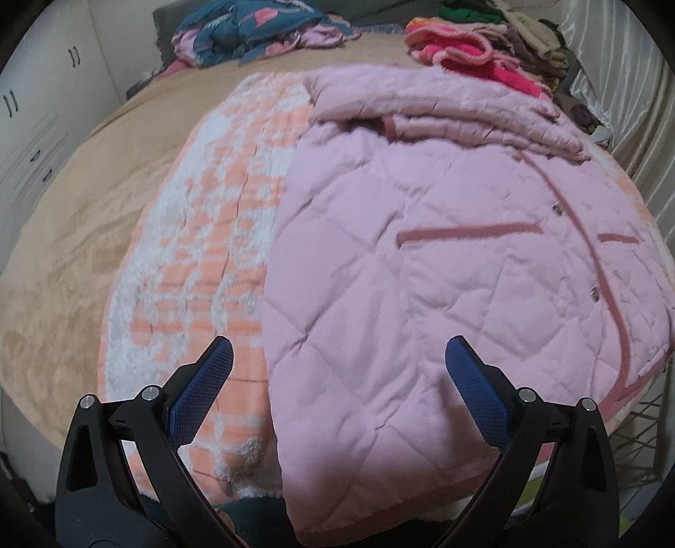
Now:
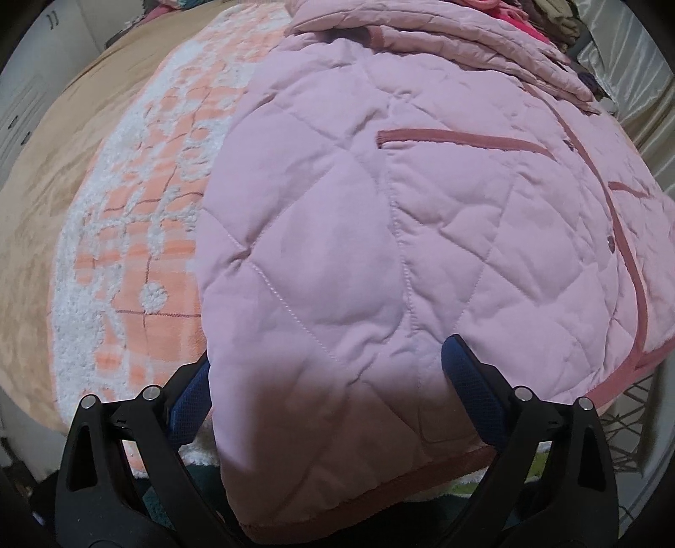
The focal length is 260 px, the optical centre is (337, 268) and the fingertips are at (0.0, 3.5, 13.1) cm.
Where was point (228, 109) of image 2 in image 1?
[268, 199]
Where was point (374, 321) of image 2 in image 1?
[396, 383]
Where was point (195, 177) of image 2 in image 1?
[249, 266]
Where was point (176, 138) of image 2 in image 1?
[222, 223]
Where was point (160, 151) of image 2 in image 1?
[209, 233]
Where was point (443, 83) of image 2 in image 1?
[447, 173]
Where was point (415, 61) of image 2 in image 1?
[423, 151]
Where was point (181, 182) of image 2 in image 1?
[236, 270]
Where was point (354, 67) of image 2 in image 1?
[373, 164]
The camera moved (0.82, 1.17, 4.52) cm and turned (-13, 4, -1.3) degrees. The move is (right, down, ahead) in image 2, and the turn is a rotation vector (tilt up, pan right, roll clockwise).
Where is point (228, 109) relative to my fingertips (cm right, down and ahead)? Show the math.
In image 1: (268, 199)
Lens distortion: too large to triangulate
Depth: about 17.3 cm
Right of the camera: about -9.1 cm
Down from the camera: about -13.3 cm
From the fingertips = (right, down, depth) - fingertips = (-9.1, -13.3, 17.3) - (0.0, 3.5, 13.1) = (-9.1, -16.8, 4.2) cm
Would the fingertips close on that exact spot? no
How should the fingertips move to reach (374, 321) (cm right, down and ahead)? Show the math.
In image 1: (396, 383)
Lens distortion: small
With the camera's turn undone = (396, 383) rotated by (13, -4, 1.3) degrees = (372, 318)
Disparity in y = 318 - 321 = -3 px, too small to triangulate
Depth: about 9.9 cm
Right of the camera = (x - centre x) * depth / focal length = (374 - 337) * 9.9 / 260 = 1.4 cm
Down from the camera = (y - centre y) * depth / focal length = (321 - 268) * 9.9 / 260 = 2.0 cm
From the fingertips = (right, down, depth) - fingertips = (1.4, 2.0, 9.9) - (0.0, 3.5, 13.1) = (1.4, -1.5, -3.2) cm
Would the fingertips close on that exact spot? no
